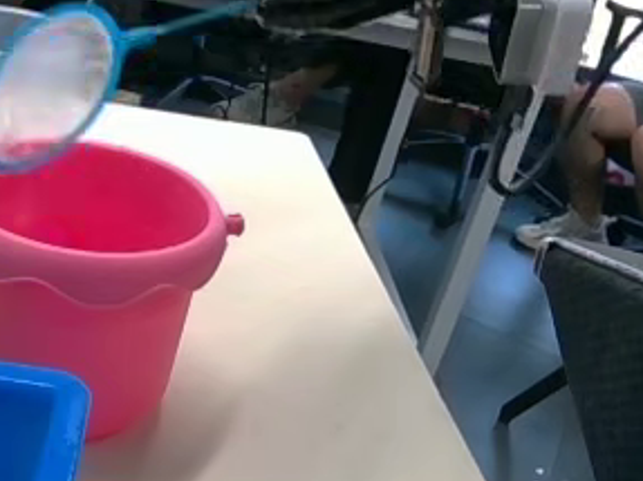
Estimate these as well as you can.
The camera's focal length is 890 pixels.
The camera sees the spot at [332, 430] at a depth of 42 centimeters.
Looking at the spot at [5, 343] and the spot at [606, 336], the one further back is the spot at [5, 343].
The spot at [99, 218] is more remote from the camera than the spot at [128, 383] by 5 centimeters.
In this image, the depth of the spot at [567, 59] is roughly 36 centimeters.
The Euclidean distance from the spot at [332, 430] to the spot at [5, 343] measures 16 centimeters.
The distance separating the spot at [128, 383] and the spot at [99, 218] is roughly 9 centimeters.
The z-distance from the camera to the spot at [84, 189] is 40 centimeters.
